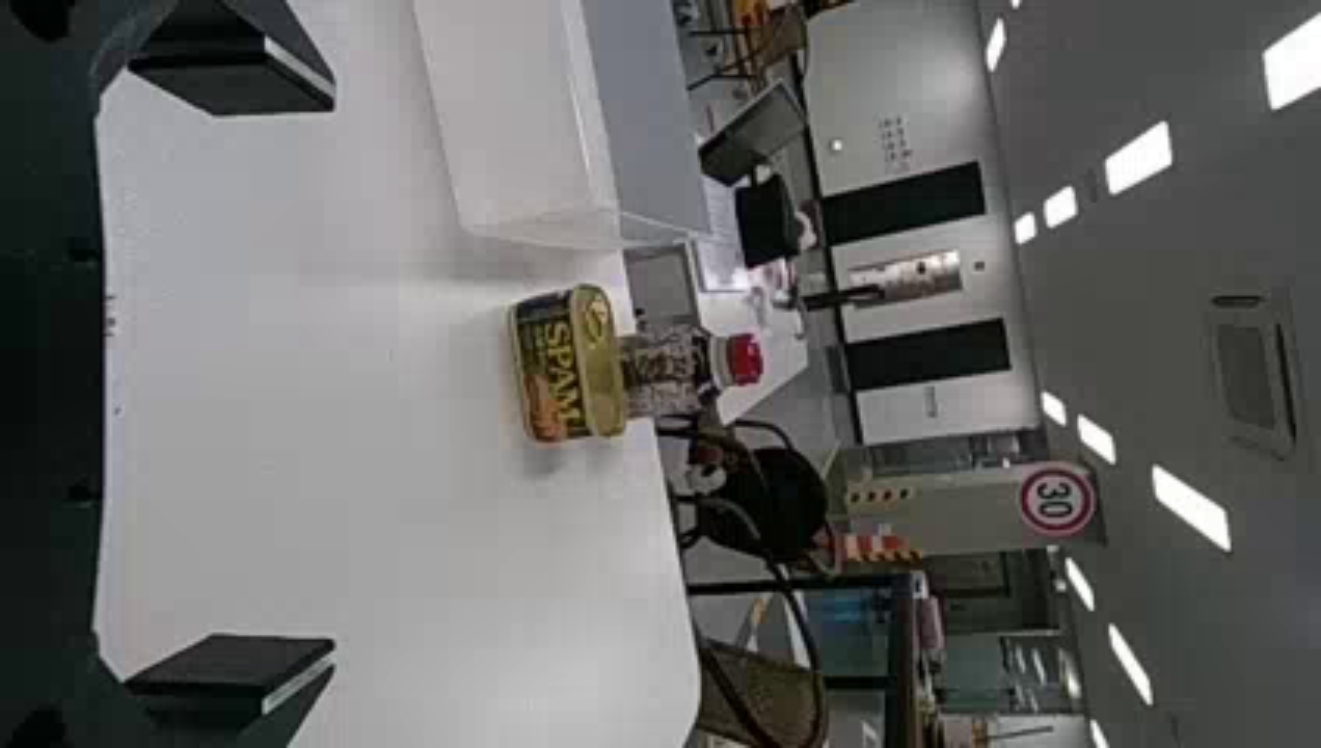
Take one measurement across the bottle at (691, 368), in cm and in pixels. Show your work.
Physical span ≈ 6.8 cm
Edge pixels: (688, 324), (696, 414)
Apparent span = √((696 - 688)² + (414 - 324)²) = 90 px
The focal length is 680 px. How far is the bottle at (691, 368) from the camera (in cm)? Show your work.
Depth = focal length · physical span / apparent span = 680 · 6.8 / 90 = 51.4 cm
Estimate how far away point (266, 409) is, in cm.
26.9
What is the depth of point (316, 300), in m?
0.301
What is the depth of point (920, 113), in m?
7.424
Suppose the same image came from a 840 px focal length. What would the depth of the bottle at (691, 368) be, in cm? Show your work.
Depth = focal length · physical span / apparent span = 840 · 6.8 / 90 = 63.5 cm
